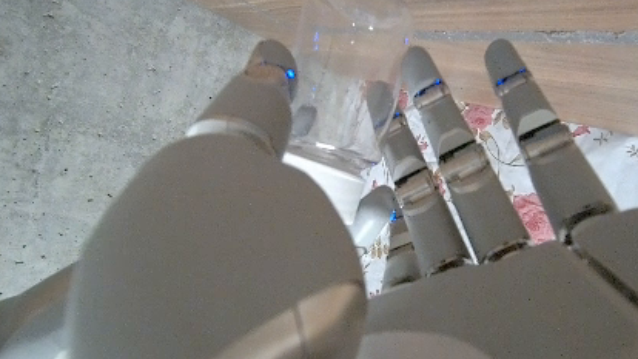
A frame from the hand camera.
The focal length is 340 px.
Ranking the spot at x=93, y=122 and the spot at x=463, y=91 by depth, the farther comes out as the spot at x=93, y=122.
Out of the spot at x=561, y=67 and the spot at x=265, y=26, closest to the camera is the spot at x=561, y=67.
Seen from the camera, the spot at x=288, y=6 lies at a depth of 45.8 centimeters.
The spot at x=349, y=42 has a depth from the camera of 13.8 centimeters.
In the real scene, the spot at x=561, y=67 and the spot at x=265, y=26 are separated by 49.2 centimeters, point to point.
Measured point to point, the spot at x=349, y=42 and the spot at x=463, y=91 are 43.0 centimeters apart.
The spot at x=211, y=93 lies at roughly 77.2 centimeters from the camera.
